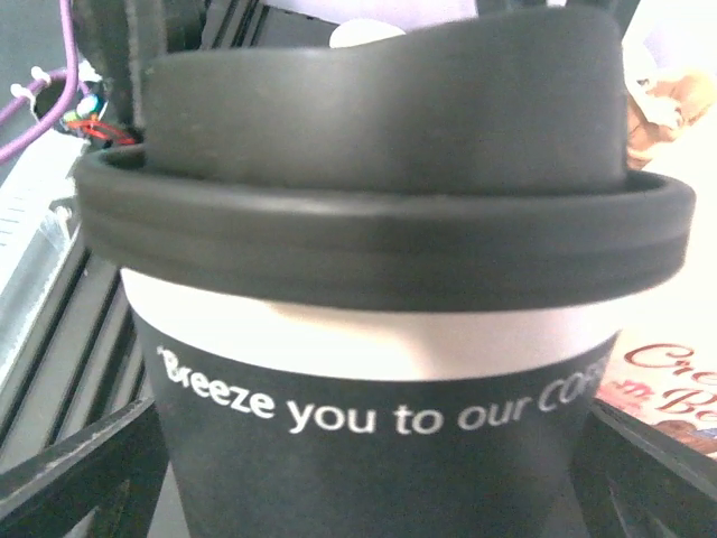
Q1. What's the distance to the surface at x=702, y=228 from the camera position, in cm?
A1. 18.1 centimeters.

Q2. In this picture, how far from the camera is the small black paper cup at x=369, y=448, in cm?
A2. 5.2 centimeters.

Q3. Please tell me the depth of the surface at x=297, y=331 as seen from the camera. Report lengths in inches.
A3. 1.8 inches.

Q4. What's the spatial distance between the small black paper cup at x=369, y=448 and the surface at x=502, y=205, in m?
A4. 0.032 meters.

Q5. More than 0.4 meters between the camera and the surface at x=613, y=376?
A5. No.

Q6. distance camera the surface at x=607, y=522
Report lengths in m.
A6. 0.078 meters.

